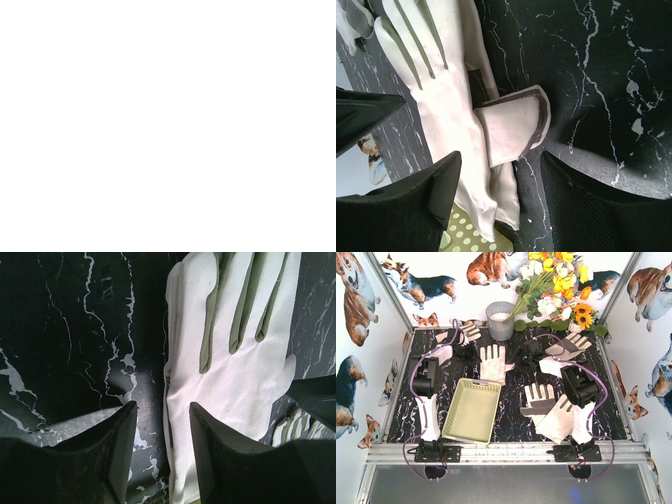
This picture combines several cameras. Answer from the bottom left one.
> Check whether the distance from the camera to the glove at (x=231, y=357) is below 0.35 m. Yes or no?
yes
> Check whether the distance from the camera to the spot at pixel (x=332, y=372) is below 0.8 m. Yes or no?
yes
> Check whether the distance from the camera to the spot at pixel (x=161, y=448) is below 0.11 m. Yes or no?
no
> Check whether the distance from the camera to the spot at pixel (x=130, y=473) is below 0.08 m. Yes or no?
no
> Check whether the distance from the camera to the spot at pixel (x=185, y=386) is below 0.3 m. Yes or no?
yes
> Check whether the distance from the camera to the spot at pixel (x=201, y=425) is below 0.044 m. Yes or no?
no
